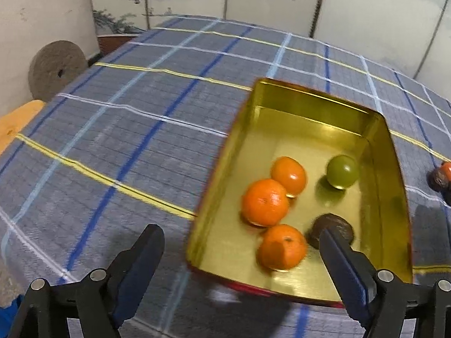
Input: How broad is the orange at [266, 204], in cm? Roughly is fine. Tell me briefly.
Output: 4 centimetres wide.
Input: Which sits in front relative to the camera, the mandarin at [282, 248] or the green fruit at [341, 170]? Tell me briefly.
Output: The mandarin, I think.
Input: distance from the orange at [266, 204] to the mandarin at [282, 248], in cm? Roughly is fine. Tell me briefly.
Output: 4 centimetres or so.
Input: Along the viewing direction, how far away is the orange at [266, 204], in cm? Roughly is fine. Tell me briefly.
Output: Roughly 18 centimetres from the viewpoint.
